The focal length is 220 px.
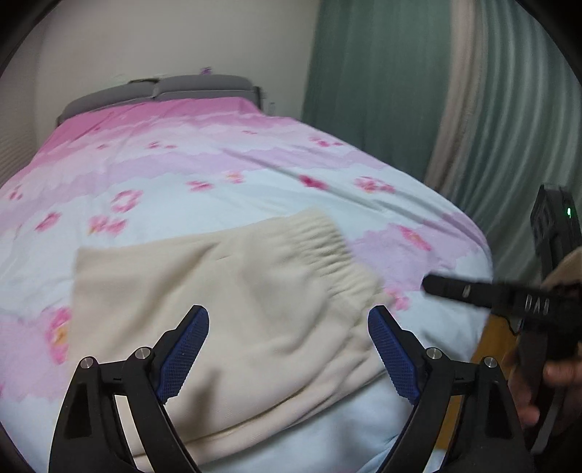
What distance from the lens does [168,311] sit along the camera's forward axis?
18.0 centimetres

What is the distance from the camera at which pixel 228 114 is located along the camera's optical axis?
1.02 metres

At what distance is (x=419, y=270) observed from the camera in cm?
32.7

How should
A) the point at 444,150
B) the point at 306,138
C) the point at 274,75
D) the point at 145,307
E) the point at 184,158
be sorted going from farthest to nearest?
the point at 274,75, the point at 444,150, the point at 306,138, the point at 184,158, the point at 145,307

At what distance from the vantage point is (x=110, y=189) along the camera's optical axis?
0.32m

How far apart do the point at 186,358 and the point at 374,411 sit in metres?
0.17

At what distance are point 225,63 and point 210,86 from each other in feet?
1.30

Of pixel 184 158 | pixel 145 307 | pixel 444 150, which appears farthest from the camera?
pixel 444 150

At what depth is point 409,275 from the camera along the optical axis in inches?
12.40

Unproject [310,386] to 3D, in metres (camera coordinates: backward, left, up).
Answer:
(-0.150, -0.016, -0.109)

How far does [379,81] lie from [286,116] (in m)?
1.19

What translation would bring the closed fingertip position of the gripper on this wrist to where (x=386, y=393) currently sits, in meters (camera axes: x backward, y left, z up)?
(-0.036, -0.093, -0.107)

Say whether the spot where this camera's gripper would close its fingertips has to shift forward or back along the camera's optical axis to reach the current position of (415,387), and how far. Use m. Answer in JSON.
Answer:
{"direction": "back", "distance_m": 0.073}

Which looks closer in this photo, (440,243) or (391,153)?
(440,243)

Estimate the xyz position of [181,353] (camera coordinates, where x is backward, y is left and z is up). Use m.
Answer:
(-0.077, 0.045, -0.045)

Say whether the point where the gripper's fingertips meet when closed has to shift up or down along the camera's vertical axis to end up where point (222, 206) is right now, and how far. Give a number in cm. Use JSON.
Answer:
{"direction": "up", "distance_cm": 9.7}

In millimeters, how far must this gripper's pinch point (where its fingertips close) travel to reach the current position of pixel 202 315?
52

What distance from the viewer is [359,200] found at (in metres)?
0.45

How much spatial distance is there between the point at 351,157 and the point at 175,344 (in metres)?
0.68

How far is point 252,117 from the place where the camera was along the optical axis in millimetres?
1000

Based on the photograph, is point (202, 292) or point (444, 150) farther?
point (444, 150)

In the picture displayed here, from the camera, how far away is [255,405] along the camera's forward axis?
0.424ft

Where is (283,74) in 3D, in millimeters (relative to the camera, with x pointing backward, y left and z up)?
(-1836, 69, 1814)

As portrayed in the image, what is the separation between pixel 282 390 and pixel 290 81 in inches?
102.02

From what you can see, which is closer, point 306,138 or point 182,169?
point 182,169

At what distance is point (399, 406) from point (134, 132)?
107.7 cm

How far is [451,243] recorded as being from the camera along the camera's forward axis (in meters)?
0.40
